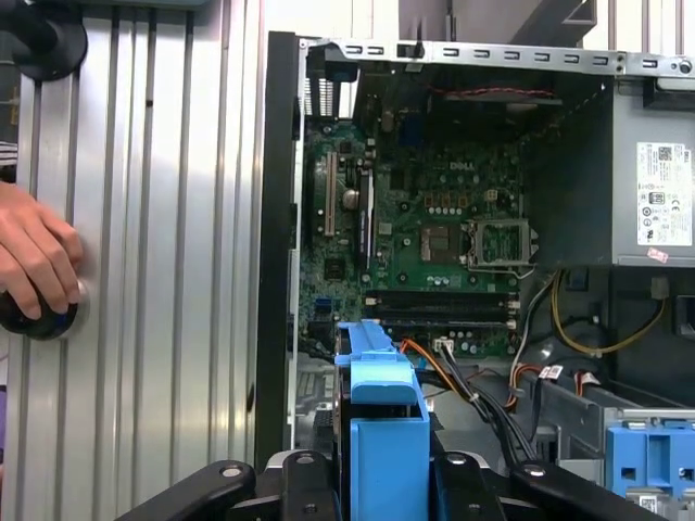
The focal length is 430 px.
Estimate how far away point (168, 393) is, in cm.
45.8
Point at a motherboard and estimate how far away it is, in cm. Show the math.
Pixel: (418, 239)
Opposite edges: (410, 338), (422, 146)
Apparent size = √((422 − 410)² + (338 − 146)²) = 192 px
Real size ≈ 20.2 cm
Distance = focal length × real size / apparent size = 430 × 20.2 / 192 = 45.2 cm
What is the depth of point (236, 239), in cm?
46.7
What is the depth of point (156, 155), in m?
0.467
